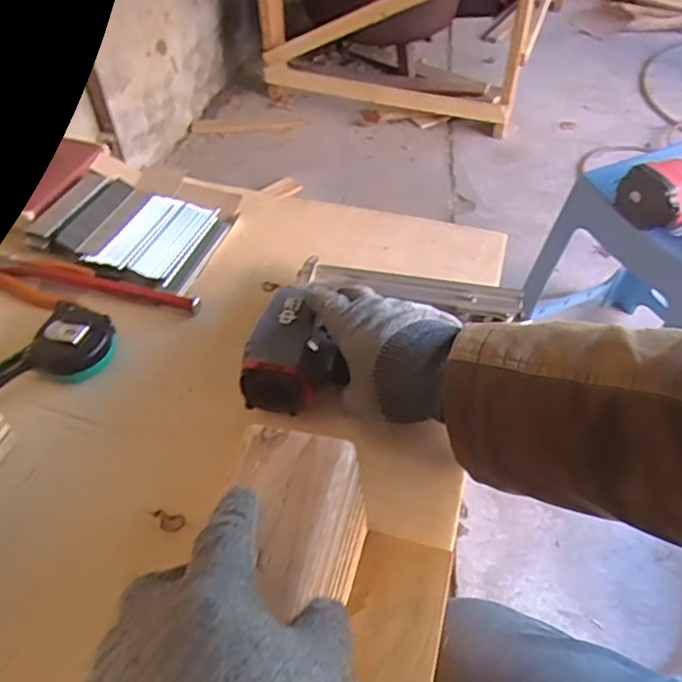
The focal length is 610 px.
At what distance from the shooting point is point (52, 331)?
52.6cm

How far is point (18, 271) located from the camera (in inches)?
23.72

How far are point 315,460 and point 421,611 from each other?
0.432 ft

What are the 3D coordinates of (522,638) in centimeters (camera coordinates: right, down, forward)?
(14.2, 23.3, 47.9)

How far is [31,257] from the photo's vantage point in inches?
24.14

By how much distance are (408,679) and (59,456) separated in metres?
0.306

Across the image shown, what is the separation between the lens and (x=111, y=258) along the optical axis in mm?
605

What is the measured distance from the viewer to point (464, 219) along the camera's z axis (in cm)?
152.4

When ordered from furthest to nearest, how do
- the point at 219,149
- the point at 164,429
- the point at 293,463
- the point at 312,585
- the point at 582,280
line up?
the point at 219,149, the point at 582,280, the point at 164,429, the point at 293,463, the point at 312,585

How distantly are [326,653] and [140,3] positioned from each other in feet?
5.254

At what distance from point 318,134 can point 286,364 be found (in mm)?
1412

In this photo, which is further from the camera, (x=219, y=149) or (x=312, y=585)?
(x=219, y=149)

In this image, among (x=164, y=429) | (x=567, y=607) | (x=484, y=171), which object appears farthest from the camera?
(x=484, y=171)

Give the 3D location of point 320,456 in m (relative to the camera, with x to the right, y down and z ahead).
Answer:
(-0.012, 0.064, 0.342)

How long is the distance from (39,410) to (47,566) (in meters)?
0.141

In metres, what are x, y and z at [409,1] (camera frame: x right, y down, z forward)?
(0.165, -0.819, 1.475)

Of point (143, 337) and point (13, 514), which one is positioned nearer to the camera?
point (13, 514)

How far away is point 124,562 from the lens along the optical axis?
1.408ft

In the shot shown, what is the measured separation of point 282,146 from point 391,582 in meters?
1.514

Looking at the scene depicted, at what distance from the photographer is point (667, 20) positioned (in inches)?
71.16

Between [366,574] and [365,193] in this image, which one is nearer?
[366,574]

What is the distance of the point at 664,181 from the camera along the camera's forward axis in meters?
0.816

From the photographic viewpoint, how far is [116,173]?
27.37 inches
